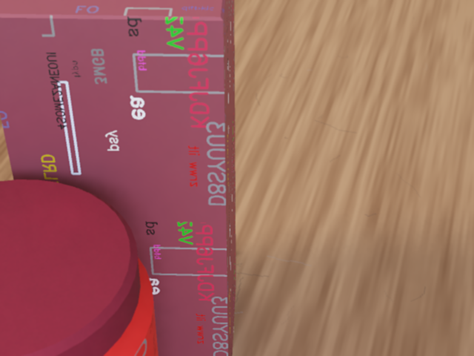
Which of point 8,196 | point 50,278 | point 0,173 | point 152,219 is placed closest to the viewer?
point 50,278

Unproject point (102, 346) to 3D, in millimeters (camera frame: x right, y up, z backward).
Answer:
(-36, -45, -243)

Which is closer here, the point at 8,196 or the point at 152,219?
the point at 8,196

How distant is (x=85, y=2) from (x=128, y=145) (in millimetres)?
48

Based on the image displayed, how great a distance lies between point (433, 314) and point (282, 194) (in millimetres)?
110

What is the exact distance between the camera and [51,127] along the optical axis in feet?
0.93

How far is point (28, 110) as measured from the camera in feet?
0.91

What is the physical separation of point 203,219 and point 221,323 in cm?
5.2

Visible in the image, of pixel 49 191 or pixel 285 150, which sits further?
pixel 285 150

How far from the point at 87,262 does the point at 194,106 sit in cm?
5.8

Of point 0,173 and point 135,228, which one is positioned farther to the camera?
point 0,173

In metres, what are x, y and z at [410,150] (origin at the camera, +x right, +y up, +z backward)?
(0.100, 0.016, -0.517)

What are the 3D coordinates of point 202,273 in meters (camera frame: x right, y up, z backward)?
(-0.012, -0.034, -0.320)

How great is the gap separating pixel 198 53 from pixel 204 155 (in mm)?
38

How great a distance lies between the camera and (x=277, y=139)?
20.71 inches

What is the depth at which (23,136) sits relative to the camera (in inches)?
11.22

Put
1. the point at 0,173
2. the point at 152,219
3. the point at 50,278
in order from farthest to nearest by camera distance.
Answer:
the point at 0,173, the point at 152,219, the point at 50,278

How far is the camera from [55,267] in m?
0.25

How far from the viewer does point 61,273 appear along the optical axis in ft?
0.82

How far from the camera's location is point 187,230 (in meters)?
0.31

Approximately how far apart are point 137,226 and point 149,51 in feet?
0.23

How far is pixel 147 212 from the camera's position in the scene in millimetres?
303

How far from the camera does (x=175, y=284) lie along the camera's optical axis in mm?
324
